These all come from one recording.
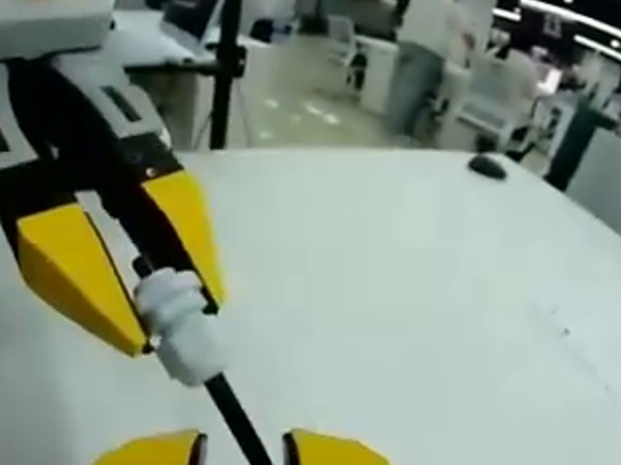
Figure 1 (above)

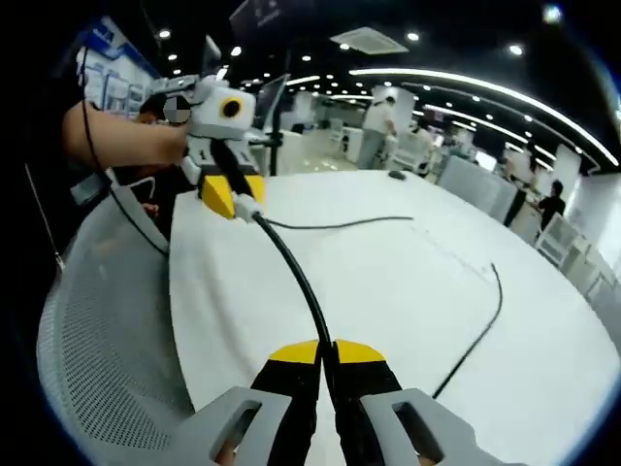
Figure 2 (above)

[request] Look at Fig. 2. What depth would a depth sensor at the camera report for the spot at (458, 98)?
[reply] 3654 mm
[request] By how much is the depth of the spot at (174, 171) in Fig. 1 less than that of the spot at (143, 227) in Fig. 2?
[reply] 142 mm
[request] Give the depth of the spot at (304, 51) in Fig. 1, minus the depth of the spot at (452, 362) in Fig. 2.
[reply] 4855 mm
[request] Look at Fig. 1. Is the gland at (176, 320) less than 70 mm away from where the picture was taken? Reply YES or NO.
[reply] NO
